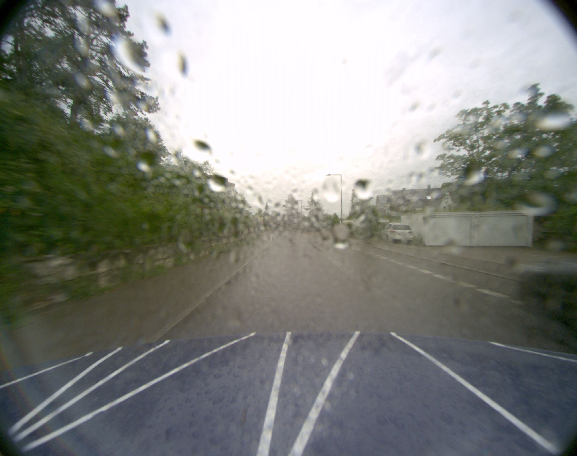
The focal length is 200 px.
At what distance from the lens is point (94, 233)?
18.4ft

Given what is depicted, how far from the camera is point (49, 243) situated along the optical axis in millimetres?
4175

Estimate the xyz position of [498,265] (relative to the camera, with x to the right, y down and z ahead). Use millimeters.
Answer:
(7328, 1221, 7111)

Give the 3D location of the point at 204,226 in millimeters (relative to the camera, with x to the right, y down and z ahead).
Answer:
(-5220, -210, 12480)

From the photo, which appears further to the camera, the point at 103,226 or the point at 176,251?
the point at 176,251

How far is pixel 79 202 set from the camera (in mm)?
5333

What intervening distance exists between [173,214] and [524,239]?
67.5 ft

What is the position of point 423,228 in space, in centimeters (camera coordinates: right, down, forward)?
(991, -14, 1506)

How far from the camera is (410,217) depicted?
1760 cm

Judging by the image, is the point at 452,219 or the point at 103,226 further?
the point at 452,219

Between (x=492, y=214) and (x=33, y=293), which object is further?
(x=492, y=214)

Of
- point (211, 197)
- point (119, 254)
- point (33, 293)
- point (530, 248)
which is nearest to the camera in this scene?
point (33, 293)

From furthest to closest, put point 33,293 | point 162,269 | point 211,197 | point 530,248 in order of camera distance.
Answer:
1. point 211,197
2. point 530,248
3. point 162,269
4. point 33,293

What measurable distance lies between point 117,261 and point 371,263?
28.3 feet

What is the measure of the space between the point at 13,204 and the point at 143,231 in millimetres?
2777

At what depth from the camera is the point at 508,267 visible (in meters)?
6.70

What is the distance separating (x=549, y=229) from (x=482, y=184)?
293 inches

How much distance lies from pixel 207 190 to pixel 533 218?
90.4 feet

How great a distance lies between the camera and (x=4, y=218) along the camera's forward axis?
387 centimetres

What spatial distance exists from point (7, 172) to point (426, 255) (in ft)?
48.1

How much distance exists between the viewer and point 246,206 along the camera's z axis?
32358mm

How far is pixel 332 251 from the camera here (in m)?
13.2

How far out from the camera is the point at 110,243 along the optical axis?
5685 millimetres
